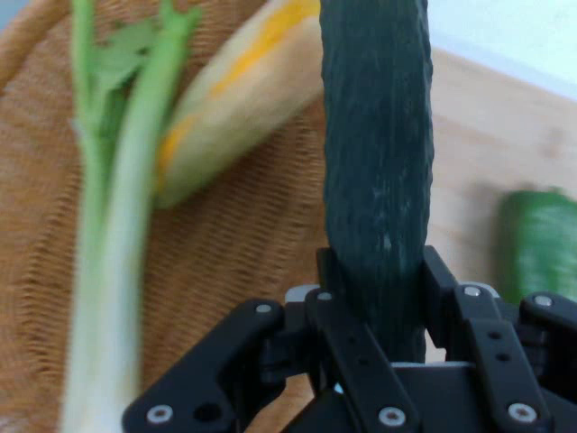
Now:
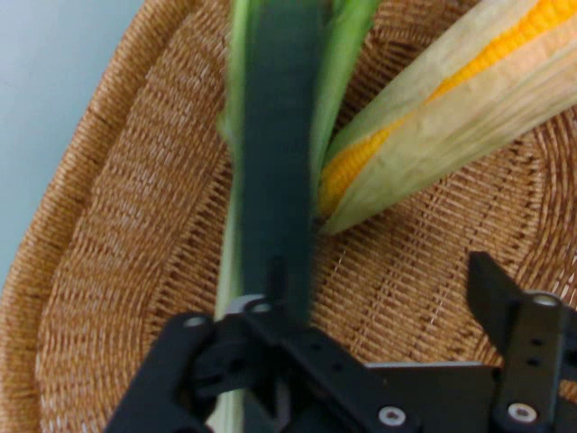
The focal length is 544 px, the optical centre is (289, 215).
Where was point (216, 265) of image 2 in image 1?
[73, 241]
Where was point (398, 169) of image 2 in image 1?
[197, 154]
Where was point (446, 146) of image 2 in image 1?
[225, 136]
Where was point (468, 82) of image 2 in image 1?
[229, 89]
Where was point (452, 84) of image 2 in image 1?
[220, 90]
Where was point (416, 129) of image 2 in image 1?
[202, 123]
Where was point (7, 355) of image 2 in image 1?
out of view
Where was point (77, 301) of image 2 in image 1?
out of view
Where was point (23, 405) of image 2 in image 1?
out of view
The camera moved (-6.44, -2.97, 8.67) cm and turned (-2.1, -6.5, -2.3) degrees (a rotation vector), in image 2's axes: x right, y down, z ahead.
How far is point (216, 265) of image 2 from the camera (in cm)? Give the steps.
In image 1: (73, 241)
Lens distortion: small
With the camera's turn undone = (73, 241) rotated by (2.1, 6.5, 2.3) degrees = (141, 213)
Disparity in x = 141 - 216 = -75 px
Pixels from centre = 141 - 289 = -148 px
Depth = (focal length * move right - pixels from centre * move ahead) / disparity = (544 * (-6.44) - (-148) * 8.67) / (-75) = (-3503.36 - (-1283.16)) / (-75) = -2220.2 / (-75) = 29.6 cm
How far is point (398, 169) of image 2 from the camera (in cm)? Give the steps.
In image 1: (197, 154)
Lens distortion: small
With the camera's turn undone = (197, 154) rotated by (2.1, 6.5, 2.3) degrees = (262, 132)
Disparity in x = 262 - 398 = -136 px
Pixels from centre = 262 - 289 = -27 px
Depth = (focal length * move right - pixels from centre * move ahead) / disparity = (544 * (-6.44) - (-27) * 8.67) / (-136) = (-3503.36 - (-234.09)) / (-136) = -3269.27 / (-136) = 24.0 cm
